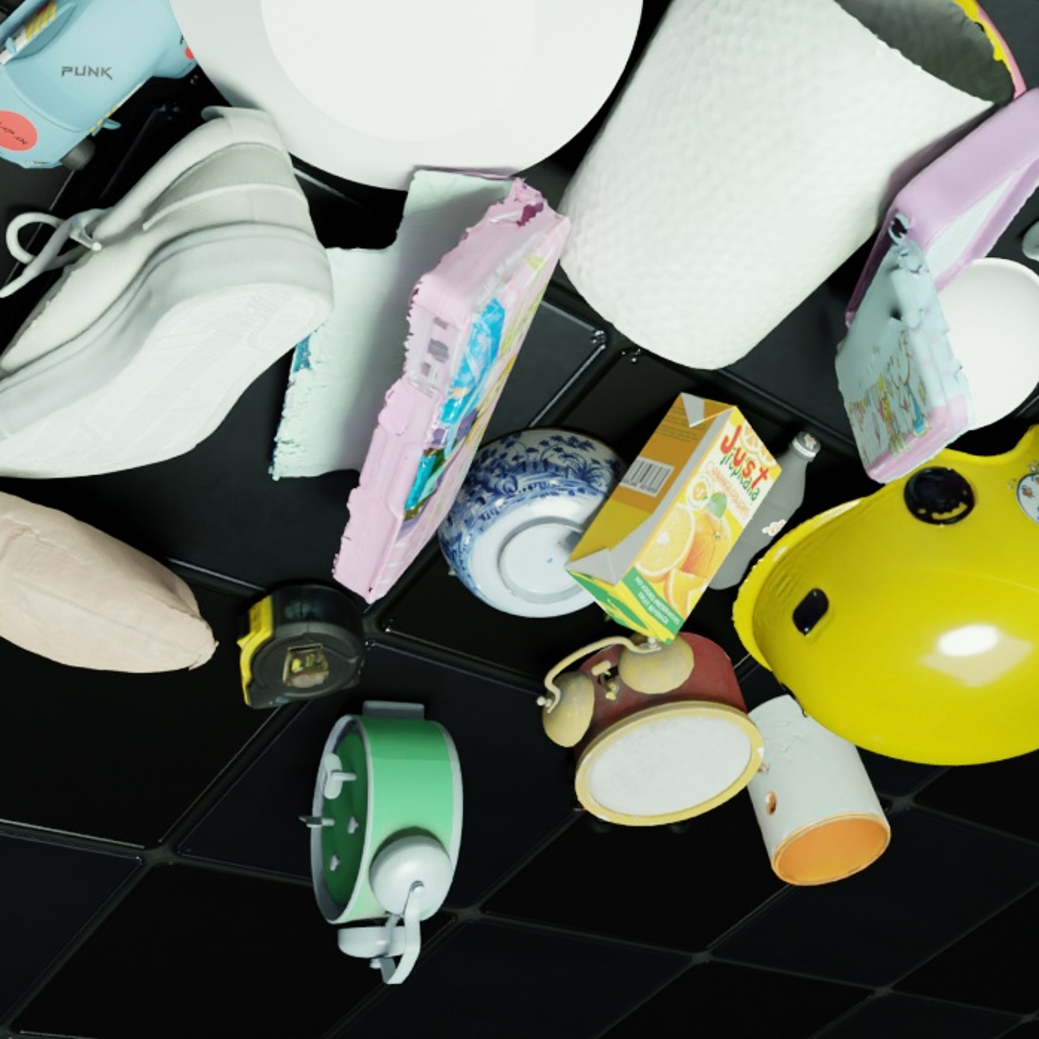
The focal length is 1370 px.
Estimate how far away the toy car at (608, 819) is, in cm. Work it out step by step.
Edge pixels: (573, 785), (683, 832)
Real size: about 8.3 cm
Size in the image = sqrt((683 - 573)^2 + (832 - 785)^2) = 120 px
Distance = focal length * real size / size in the image = 1370 * 8.3 / 120 = 94.8 cm
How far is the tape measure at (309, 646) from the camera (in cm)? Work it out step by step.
Edge pixels: (238, 645), (365, 645)
Real size: about 7.1 cm
Size in the image = 365 - 238 = 127 px
Distance = focal length * real size / size in the image = 1370 * 7.1 / 127 = 76.6 cm
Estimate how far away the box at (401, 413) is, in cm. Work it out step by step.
Edge pixels: (519, 178), (344, 585)
Real size: about 19.8 cm
Size in the image = sqrt((519 - 344)^2 + (585 - 178)^2) = 443 px
Distance = focal length * real size / size in the image = 1370 * 19.8 / 443 = 61.2 cm
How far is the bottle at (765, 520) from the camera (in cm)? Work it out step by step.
Edge pixels: (812, 434), (726, 589)
Real size: about 10.1 cm
Size in the image = sqrt((812 - 726)^2 + (589 - 434)^2) = 177 px
Distance = focal length * real size / size in the image = 1370 * 10.1 / 177 = 78.2 cm
